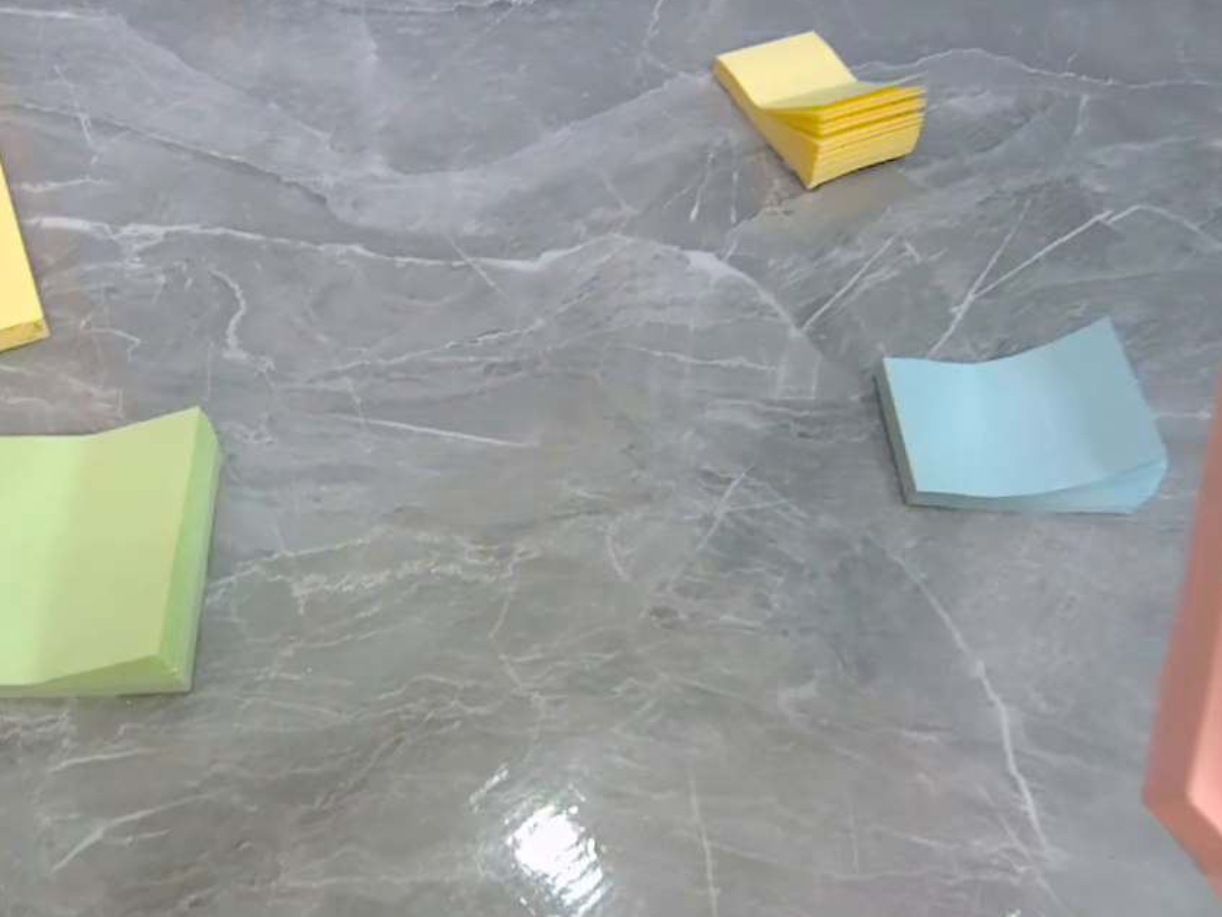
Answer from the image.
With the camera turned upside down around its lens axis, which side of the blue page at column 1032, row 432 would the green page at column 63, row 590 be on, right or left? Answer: right
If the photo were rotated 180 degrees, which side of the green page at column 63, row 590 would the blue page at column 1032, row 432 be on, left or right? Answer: left
